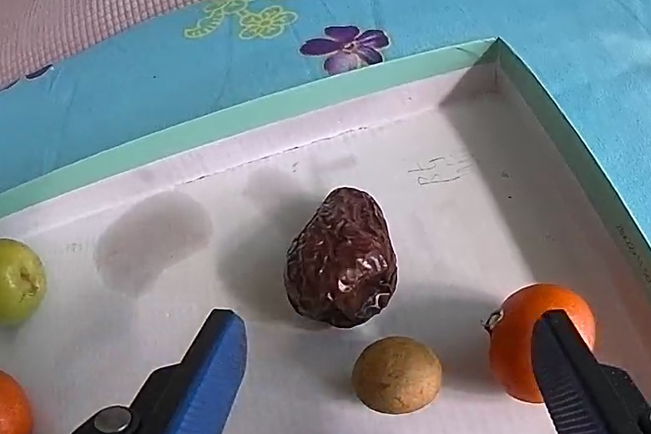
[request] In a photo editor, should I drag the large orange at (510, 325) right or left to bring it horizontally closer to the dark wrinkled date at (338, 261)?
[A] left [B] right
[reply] [A] left
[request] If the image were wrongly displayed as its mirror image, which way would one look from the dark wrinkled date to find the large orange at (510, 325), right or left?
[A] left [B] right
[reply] [A] left
